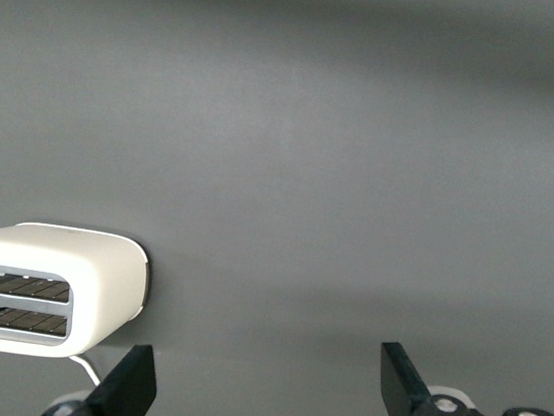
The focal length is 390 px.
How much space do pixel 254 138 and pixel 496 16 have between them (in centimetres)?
39.1

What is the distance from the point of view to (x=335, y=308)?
0.595 m

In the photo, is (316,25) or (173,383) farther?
(173,383)

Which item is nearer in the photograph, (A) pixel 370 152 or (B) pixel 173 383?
(A) pixel 370 152

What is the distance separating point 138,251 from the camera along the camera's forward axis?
59.2cm

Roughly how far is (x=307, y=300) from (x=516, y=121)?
0.411 m

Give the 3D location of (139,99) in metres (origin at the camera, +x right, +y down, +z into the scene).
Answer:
(-0.206, -0.162, 0.596)

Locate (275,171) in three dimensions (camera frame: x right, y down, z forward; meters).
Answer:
(-0.001, -0.054, 0.589)

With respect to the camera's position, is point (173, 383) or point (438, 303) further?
point (173, 383)

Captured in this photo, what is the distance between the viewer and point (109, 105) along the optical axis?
1.969ft

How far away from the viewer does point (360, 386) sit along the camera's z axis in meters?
0.600

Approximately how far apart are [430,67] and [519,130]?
6.39 inches

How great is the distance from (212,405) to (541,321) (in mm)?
535

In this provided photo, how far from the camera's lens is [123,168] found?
60.5 centimetres

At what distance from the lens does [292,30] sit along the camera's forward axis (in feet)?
1.885

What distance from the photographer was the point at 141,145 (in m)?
0.601

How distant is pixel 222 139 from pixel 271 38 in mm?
164

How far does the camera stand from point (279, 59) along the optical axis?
579 mm

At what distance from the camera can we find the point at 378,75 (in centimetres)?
57.0

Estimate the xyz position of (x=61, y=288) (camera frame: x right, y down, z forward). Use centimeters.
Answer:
(-27.5, 10.3, 50.2)

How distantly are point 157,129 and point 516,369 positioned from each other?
668 millimetres
